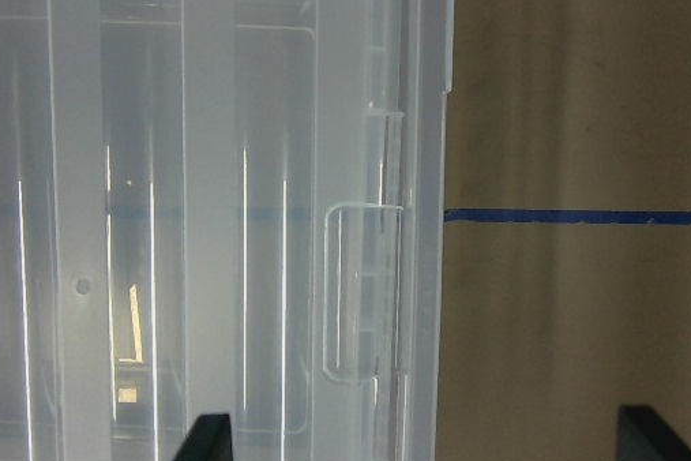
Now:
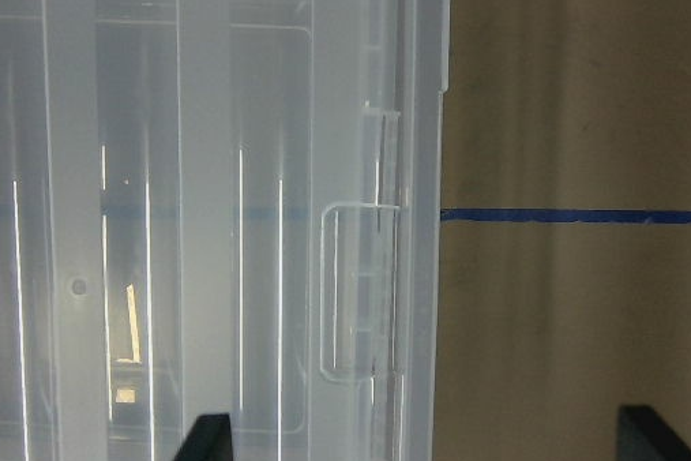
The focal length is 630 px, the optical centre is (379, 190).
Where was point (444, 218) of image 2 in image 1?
[447, 219]
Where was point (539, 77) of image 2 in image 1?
[542, 78]
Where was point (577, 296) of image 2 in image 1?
[579, 297]
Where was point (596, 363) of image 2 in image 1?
[598, 364]
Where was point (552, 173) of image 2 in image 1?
[555, 174]
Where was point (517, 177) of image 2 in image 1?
[520, 178]
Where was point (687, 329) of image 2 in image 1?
[690, 330]
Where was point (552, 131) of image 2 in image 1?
[555, 132]
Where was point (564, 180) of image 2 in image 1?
[567, 181]
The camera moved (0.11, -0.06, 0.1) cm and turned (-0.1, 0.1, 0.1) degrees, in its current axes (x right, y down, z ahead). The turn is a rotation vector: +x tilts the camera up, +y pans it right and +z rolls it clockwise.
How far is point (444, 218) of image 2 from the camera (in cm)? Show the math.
In image 1: (447, 219)
Lens distortion: small
With the camera's turn undone = (447, 219) rotated by (0.1, -0.1, -0.1) degrees = (446, 218)
Shift in x = 446 - 444 = 2 px, too small to triangulate
Depth ≈ 47.7 cm
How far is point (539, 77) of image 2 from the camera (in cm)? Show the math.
In image 1: (542, 78)
Lens distortion: small
With the camera's turn undone = (542, 78) rotated by (0.1, -0.1, -0.1) degrees = (541, 77)
Shift in x = 541 - 539 = 2 px, too small to triangulate
Depth ≈ 46.7 cm
